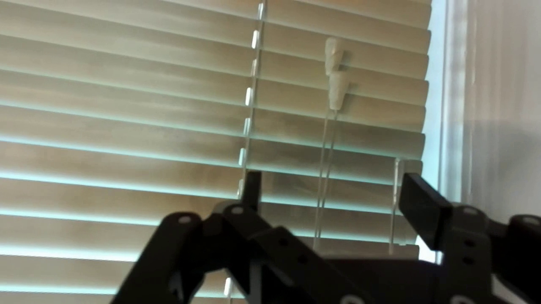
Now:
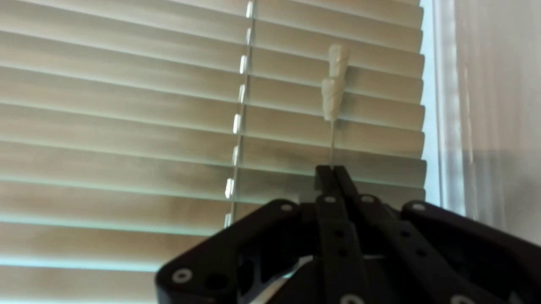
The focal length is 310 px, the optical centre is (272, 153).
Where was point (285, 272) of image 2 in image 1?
on the gripper
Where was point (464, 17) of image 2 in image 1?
out of view
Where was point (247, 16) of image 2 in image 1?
out of view
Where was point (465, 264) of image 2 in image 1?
on the gripper
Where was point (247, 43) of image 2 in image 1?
out of view
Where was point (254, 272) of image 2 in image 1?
on the gripper
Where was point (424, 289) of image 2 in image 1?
on the gripper
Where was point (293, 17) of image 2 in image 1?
out of view
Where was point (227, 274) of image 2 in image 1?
on the gripper
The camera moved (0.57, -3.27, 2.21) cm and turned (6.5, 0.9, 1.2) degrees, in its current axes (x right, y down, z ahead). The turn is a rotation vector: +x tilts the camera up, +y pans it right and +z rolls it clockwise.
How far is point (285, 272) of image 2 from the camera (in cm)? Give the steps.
Same point in image 1: it moves with the camera, so can't triangulate
Depth ≈ 11.9 cm
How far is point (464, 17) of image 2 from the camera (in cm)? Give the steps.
Same point in image 1: out of view, so can't triangulate
Depth ≈ 22.3 cm
